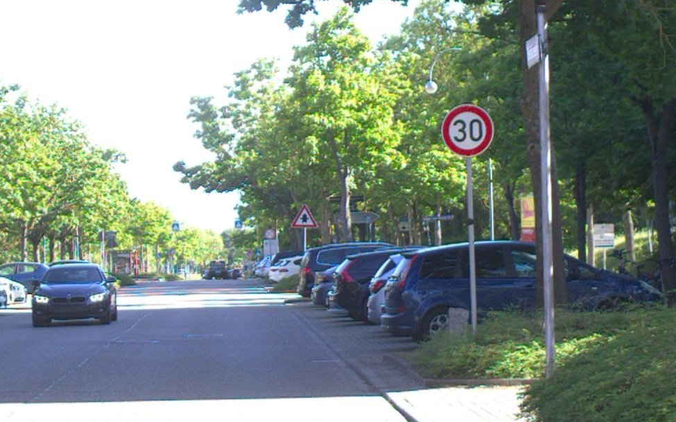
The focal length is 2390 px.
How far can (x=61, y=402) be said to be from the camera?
25990 mm

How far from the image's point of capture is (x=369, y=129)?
76.1 meters

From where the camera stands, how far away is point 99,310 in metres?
54.5

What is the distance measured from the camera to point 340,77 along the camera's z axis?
247ft

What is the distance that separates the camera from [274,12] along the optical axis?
33.9m

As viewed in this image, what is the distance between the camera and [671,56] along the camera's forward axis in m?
35.4
